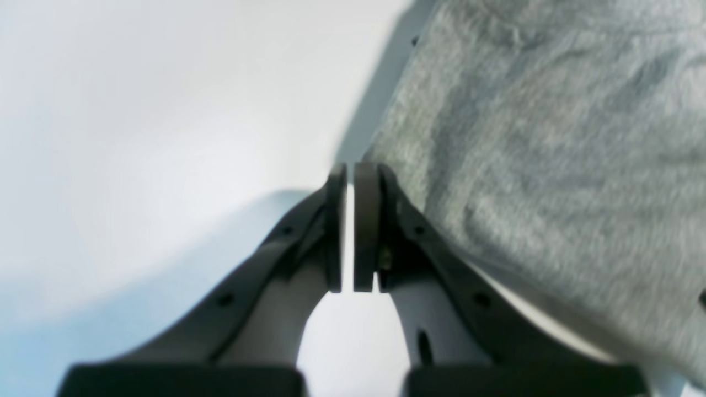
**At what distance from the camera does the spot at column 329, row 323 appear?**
13.3 centimetres

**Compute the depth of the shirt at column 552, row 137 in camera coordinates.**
14.3 centimetres

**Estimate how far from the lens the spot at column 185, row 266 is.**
12.8 centimetres

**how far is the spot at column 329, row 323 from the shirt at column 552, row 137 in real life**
13.6 centimetres

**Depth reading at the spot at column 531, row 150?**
14.2 centimetres

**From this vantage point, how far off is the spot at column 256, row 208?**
13.3 centimetres

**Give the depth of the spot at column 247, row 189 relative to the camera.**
13.3 centimetres

